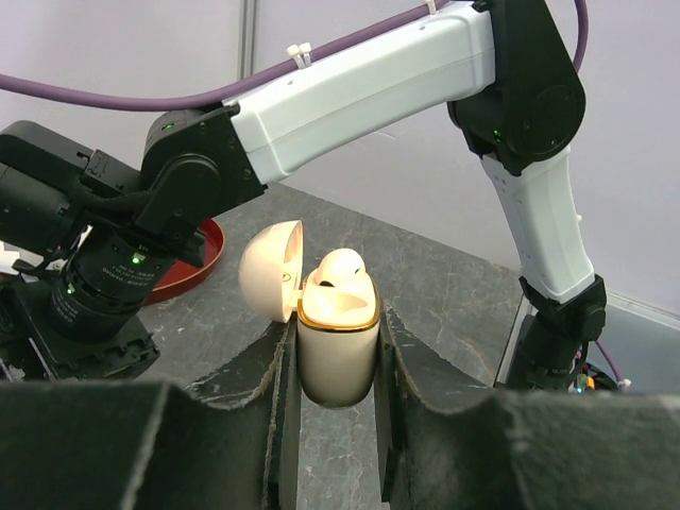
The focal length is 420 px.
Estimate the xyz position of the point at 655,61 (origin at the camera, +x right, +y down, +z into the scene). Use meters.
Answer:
(0.463, -0.294, 0.618)

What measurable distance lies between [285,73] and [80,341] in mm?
230

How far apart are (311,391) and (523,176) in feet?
0.970

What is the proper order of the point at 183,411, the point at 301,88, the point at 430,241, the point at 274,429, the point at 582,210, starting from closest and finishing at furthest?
the point at 183,411, the point at 274,429, the point at 301,88, the point at 582,210, the point at 430,241

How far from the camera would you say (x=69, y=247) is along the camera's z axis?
0.248m

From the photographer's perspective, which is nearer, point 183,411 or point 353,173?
point 183,411

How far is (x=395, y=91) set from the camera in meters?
0.271

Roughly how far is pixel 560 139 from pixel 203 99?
10.20 inches

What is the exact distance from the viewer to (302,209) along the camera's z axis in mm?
863

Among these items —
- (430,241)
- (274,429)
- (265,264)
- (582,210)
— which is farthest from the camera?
(430,241)

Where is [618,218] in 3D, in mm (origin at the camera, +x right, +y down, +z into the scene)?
(471, -67, 712)

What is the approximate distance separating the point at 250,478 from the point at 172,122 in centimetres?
23.8

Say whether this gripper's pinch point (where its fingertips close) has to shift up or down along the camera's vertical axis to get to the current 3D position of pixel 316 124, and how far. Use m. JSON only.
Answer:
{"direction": "up", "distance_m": 0.102}

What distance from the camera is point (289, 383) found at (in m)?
0.090

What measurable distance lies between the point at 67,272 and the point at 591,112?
75.4 cm

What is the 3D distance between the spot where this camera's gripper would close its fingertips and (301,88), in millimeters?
160

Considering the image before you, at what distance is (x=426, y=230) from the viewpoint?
0.876 m

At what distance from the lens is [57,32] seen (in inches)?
23.98

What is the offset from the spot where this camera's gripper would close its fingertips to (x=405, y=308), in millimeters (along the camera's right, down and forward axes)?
(90, 58, 473)

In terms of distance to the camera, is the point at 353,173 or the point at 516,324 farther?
the point at 353,173

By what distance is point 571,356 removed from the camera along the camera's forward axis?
0.503 meters

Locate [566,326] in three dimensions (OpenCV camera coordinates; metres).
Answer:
(0.251, 0.079, 0.469)

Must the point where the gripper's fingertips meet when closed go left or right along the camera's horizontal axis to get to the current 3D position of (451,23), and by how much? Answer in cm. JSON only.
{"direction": "right", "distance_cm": 6.8}

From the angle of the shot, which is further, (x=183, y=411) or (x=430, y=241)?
(x=430, y=241)

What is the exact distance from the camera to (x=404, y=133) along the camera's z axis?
0.828 metres

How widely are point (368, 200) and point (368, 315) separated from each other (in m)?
0.819

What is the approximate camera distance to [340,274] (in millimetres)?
124
